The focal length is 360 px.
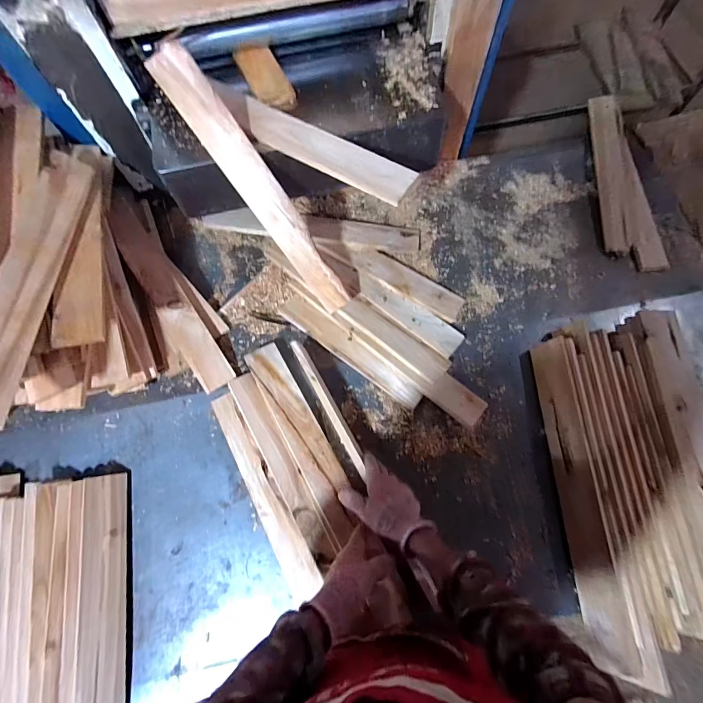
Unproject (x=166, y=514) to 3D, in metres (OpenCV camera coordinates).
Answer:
(-0.352, 0.310, 0.686)

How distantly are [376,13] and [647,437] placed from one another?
920 millimetres

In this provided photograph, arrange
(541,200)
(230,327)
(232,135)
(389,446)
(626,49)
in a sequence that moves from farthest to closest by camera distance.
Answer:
(626,49) > (541,200) > (230,327) > (389,446) > (232,135)

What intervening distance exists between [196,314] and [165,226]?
30.8 centimetres

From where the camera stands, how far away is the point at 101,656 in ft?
1.90

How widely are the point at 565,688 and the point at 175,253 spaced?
987 millimetres

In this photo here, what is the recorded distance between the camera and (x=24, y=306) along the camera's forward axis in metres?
0.54

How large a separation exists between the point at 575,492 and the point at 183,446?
2.425 feet

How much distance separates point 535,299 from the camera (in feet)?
2.63

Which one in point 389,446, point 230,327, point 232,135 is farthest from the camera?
point 230,327

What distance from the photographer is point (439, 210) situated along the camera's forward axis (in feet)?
2.91

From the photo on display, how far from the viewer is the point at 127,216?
0.78 metres

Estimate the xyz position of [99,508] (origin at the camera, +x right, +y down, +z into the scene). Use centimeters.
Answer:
(-45.6, 28.5, 65.2)

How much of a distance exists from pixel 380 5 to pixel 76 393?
88.5 cm

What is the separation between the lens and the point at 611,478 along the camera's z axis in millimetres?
611

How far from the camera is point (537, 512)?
0.65m

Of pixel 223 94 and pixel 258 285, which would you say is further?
pixel 258 285

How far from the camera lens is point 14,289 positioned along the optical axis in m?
0.54

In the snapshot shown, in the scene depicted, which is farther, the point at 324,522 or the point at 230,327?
the point at 230,327

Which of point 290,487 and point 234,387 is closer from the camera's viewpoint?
point 290,487

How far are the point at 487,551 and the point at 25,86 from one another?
1146 mm

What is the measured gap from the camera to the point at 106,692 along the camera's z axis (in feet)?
1.85

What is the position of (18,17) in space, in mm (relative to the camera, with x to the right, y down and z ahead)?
(-484, -486, 524)
